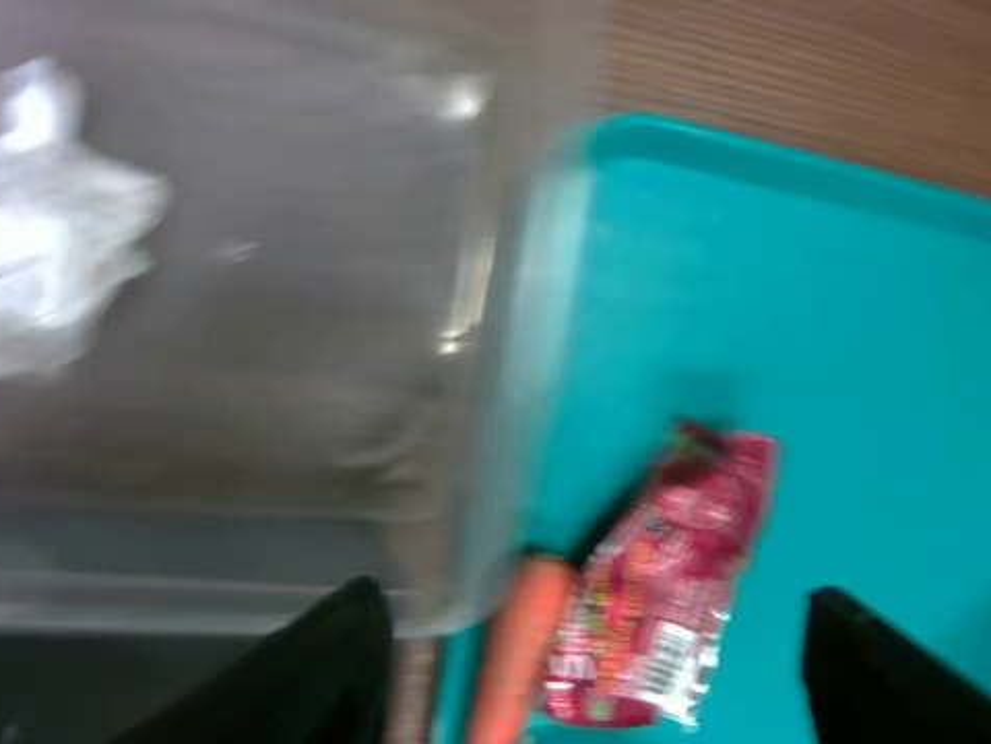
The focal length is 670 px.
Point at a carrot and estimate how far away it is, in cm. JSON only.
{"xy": [529, 616], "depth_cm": 25.5}
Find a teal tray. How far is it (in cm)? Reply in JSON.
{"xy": [783, 292], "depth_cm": 29.5}
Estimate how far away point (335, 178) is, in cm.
24.6
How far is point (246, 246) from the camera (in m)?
0.241
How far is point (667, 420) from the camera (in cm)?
28.8
